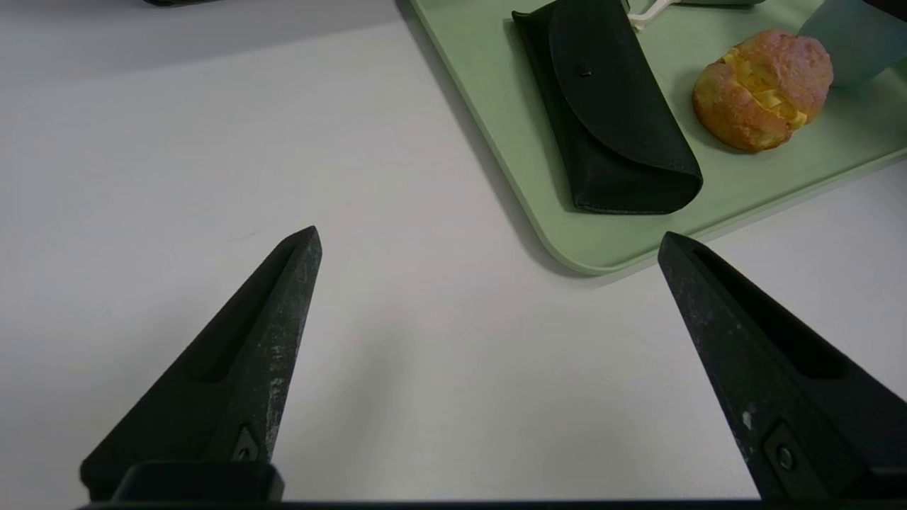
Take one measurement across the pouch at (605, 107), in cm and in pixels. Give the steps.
Actual size ≈ 6.7 cm
Opposite edges: (550, 126), (659, 90)
Size in pixels = √((659 − 550)² + (126 − 90)²) = 115 px
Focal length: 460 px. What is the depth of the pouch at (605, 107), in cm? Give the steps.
Distance = focal length × actual size ÷ size in pixels = 460 × 6.7 ÷ 115 = 26.8 cm
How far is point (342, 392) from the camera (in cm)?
21.6
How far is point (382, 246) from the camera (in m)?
0.249
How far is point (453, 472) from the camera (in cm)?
20.9
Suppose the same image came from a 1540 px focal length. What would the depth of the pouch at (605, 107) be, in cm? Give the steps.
Distance = focal length × actual size ÷ size in pixels = 1540 × 6.7 ÷ 115 = 89.7 cm
